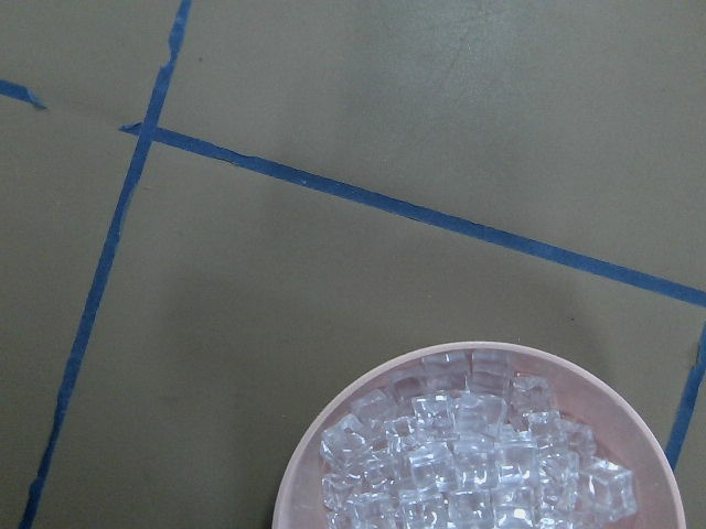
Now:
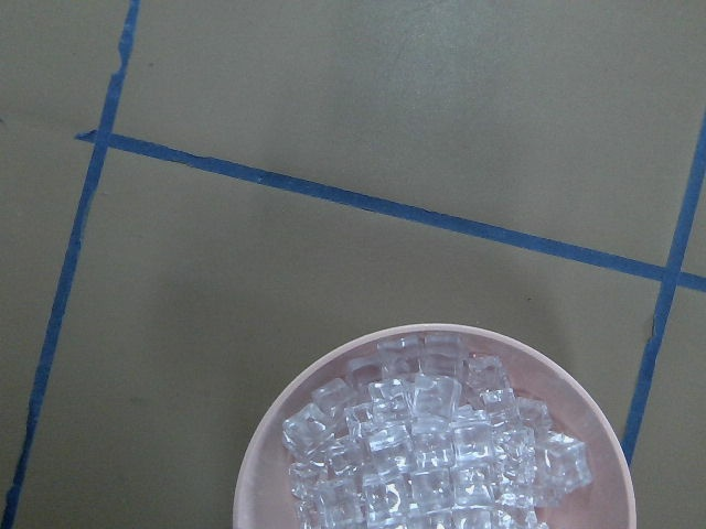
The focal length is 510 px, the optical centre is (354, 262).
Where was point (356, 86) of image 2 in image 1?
[408, 92]
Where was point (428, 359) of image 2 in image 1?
[474, 377]
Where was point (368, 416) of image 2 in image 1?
[410, 430]
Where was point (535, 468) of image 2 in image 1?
[576, 494]
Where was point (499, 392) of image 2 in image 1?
[544, 414]
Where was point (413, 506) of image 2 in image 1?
[450, 525]
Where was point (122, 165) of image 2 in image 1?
[166, 160]
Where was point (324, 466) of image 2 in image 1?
[360, 479]
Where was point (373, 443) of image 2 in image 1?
[413, 459]
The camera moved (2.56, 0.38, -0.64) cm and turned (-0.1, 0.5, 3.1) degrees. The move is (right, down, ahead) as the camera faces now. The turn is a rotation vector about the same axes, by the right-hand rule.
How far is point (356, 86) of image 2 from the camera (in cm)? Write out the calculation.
In image 1: (408, 92)
Lens distortion: small
With the camera's turn undone = (408, 92) rotated by (0.1, -0.5, -3.1) degrees = (394, 89)
Shift in x = 394 − 356 = 38 px
Pixels from centre = 394 − 354 = 40 px
Depth = (focal length × move right − pixels from centre × move ahead) / shift = (510 × 2.56 − 40 × (-0.64)) / 38 = (1305.6 − (-25.6)) / 38 = 1331.2 / 38 = 35.0 cm
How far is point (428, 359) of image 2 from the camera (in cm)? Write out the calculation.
In image 1: (474, 377)
Lens distortion: small
With the camera's turn undone = (474, 377) rotated by (0.1, -0.5, -3.1) degrees = (475, 369)
Shift in x = 475 − 428 = 47 px
Pixels from centre = 475 − 354 = 121 px
Depth = (focal length × move right − pixels from centre × move ahead) / shift = (510 × 2.56 − 121 × (-0.64)) / 47 = (1305.6 − (-77.44)) / 47 = 1383.04 / 47 = 29.4 cm
